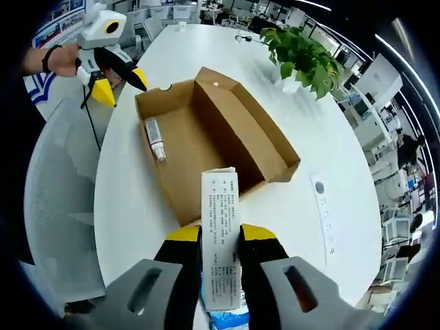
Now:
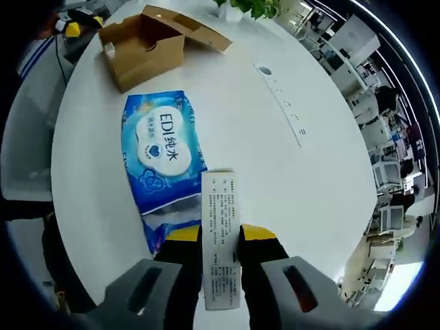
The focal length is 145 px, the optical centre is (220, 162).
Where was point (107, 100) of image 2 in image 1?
[165, 230]
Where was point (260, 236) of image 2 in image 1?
on the gripper
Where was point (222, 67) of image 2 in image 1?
[285, 194]
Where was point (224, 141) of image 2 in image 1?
hidden
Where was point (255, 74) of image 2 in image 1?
[311, 197]
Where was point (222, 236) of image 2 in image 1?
moved
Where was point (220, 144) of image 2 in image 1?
hidden
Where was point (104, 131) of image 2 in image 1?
hidden
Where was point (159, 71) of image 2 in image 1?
hidden
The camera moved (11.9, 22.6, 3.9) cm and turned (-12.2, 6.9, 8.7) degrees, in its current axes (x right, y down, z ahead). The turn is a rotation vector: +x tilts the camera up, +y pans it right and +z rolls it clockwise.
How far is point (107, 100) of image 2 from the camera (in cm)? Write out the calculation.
Same point in image 1: (165, 230)
Lens distortion: too large to triangulate
Estimated depth ≈ 21.6 cm
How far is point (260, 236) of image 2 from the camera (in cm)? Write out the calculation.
Same point in image 1: it moves with the camera, so can't triangulate
Estimated depth ≈ 8.7 cm
